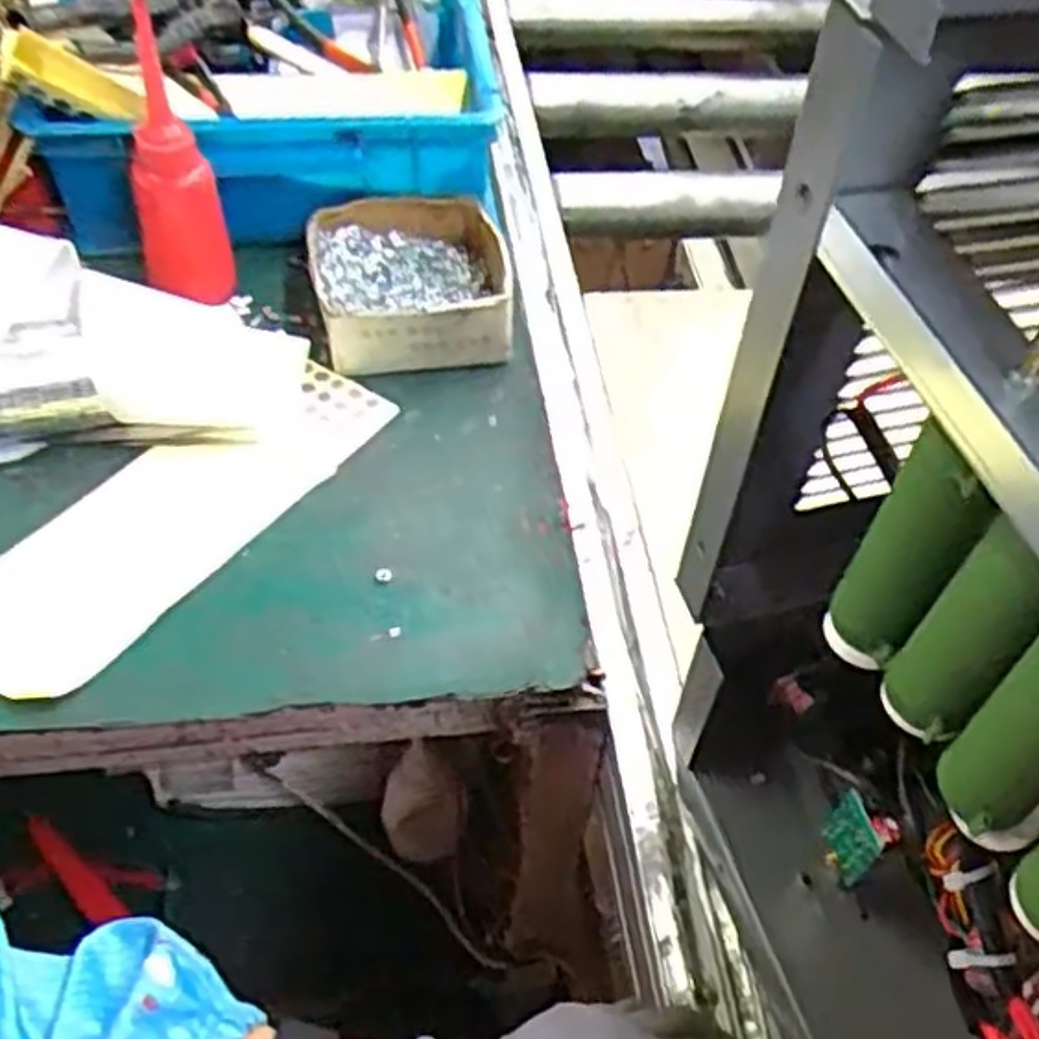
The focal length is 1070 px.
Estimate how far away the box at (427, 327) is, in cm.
64.2
